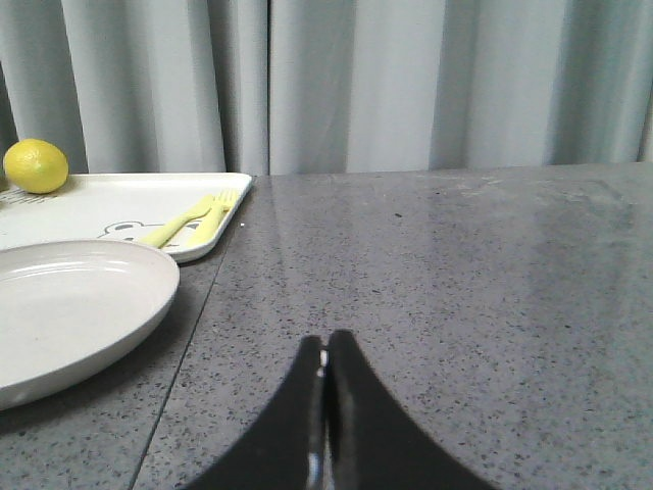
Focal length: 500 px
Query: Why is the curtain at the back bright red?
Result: The curtain at the back isn't red; it's a pale grey-white.
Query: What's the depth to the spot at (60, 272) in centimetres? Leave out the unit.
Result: 40.0
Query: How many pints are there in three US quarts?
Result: Six pints
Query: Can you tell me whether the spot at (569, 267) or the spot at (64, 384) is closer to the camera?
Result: spot at (64, 384)
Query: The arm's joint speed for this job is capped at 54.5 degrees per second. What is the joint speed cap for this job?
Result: The joint speed is capped at 54.5 degrees per second.
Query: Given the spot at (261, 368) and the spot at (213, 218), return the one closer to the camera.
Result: spot at (261, 368)
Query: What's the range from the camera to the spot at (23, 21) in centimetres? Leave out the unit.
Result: 65.3
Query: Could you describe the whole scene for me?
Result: A speckled grey surface stretches back to a pale, folded curtain. On the left are a white rounded dish and a white tray with yellow utensils, with a round yellow object further back. Dark gripper tips poke in at the bottom, and the right side of the surface is empty.
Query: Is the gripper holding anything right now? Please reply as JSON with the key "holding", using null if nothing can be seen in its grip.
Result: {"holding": null}
